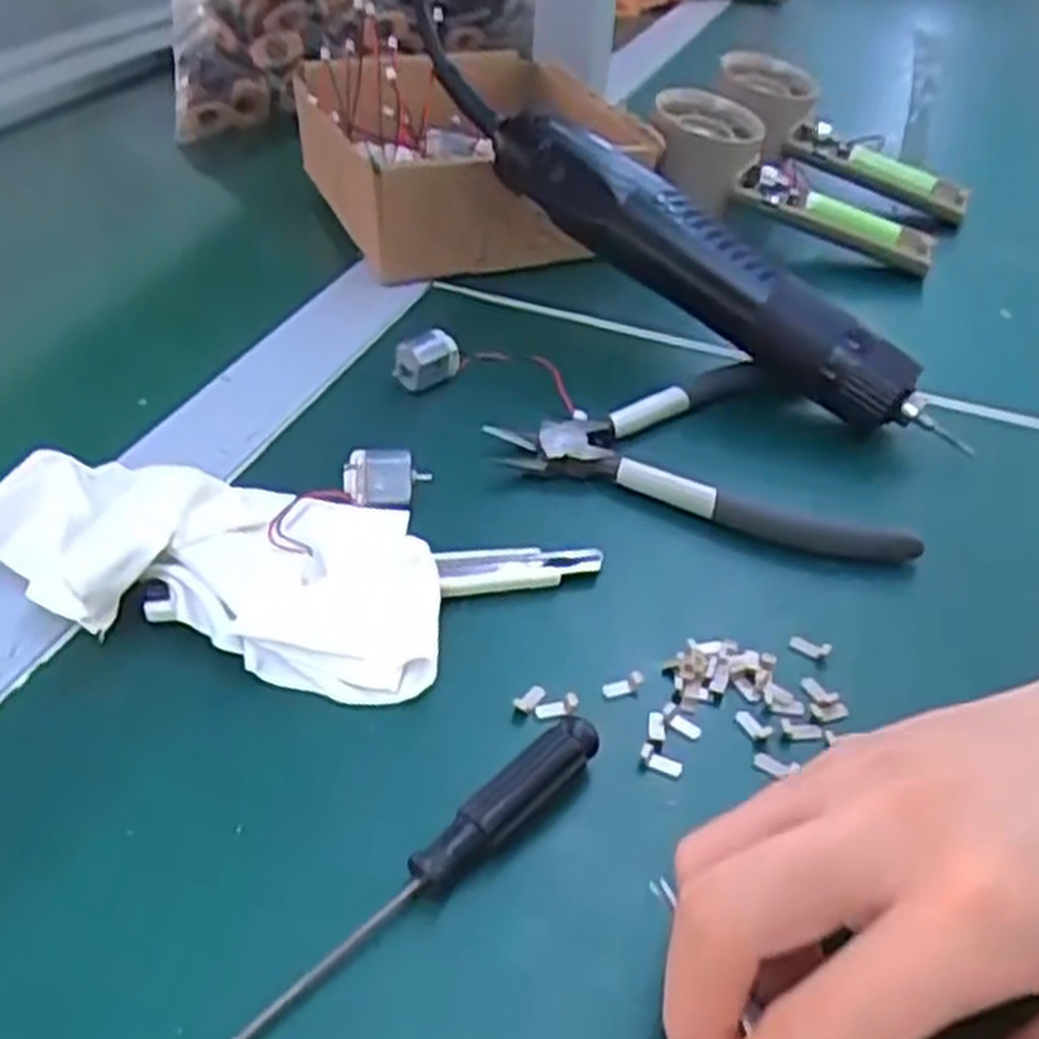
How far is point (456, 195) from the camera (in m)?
0.51
